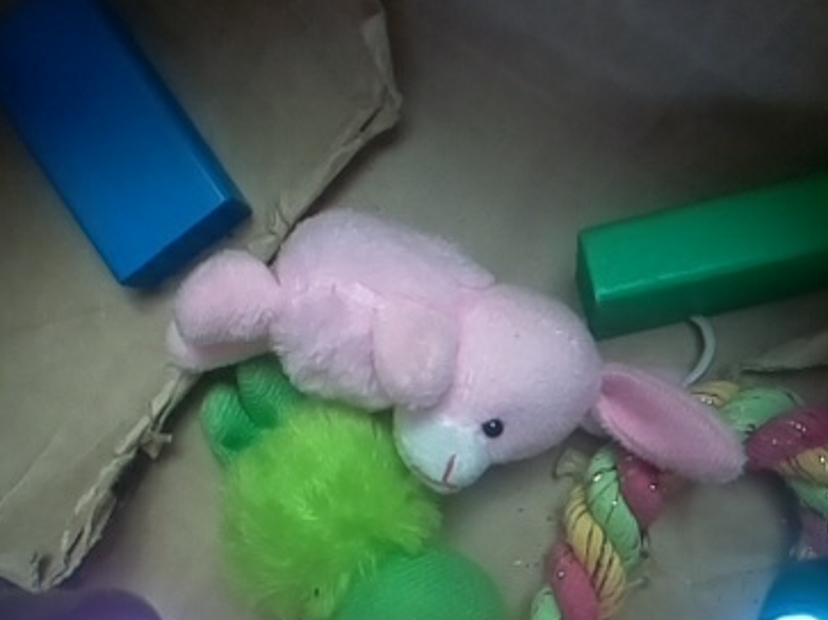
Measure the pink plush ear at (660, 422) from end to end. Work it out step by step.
True span ≈ 2.7 cm
Opposite edges: (601, 393), (742, 463)
Apparent span = √((742 − 601)² + (463 − 393)²) = 157 px
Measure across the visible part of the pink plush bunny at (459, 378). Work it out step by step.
True span ≈ 3.5 cm
Opposite edges: (416, 471), (504, 286)
Apparent span = √((504 − 416)² + (471 − 286)²) = 205 px
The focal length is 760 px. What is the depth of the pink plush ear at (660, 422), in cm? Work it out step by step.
Distance from the camera = focal length × true span ÷ apparent span = 760 × 2.7 ÷ 157 = 13.1 cm
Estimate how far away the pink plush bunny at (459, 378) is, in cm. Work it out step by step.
Distance from the camera = focal length × true span ÷ apparent span = 760 × 3.5 ÷ 205 = 13.0 cm
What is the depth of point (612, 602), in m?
0.148
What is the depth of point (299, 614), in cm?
13.7
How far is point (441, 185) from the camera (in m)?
0.160
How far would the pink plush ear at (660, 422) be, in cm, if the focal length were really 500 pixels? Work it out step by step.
Distance from the camera = focal length × true span ÷ apparent span = 500 × 2.7 ÷ 157 = 8.6 cm
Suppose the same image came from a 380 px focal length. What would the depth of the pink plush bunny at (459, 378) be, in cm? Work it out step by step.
Distance from the camera = focal length × true span ÷ apparent span = 380 × 3.5 ÷ 205 = 6.5 cm
